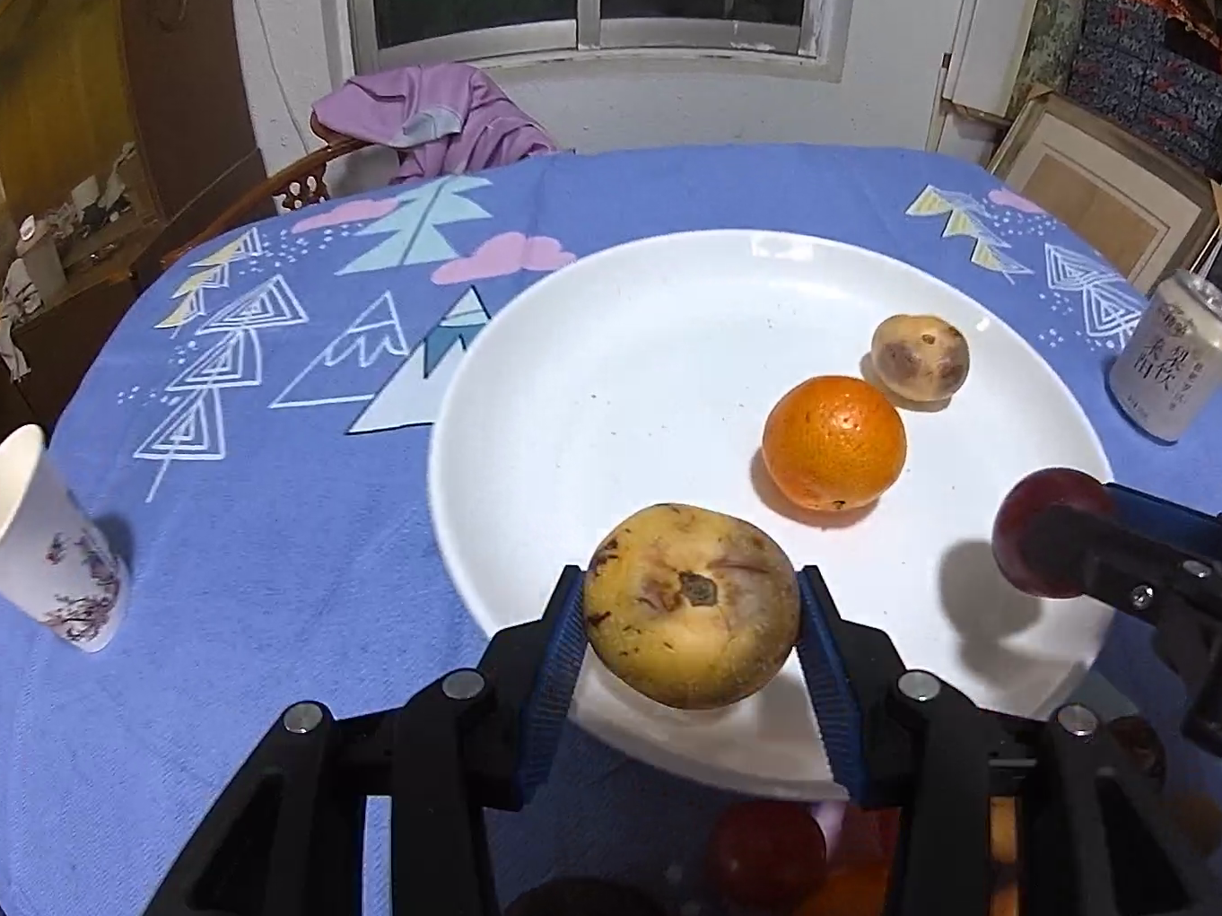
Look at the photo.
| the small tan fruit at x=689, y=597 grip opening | 0.043 meters |
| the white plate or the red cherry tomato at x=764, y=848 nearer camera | the red cherry tomato |
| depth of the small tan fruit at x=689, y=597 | 0.099 meters |
